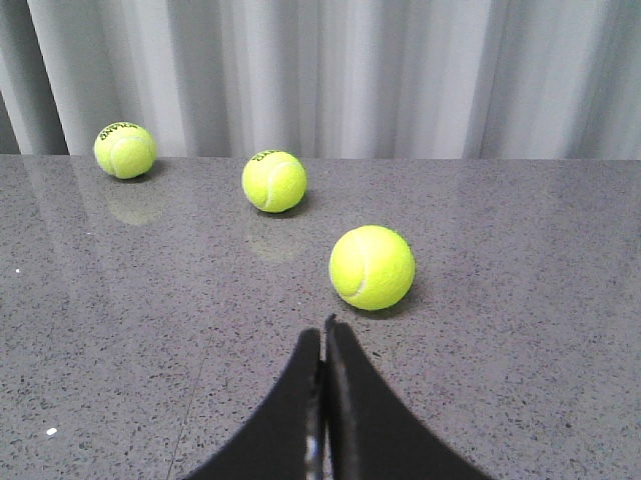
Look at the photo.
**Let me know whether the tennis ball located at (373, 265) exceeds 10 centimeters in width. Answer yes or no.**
No

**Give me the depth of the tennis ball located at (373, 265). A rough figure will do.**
That's 0.36 meters.

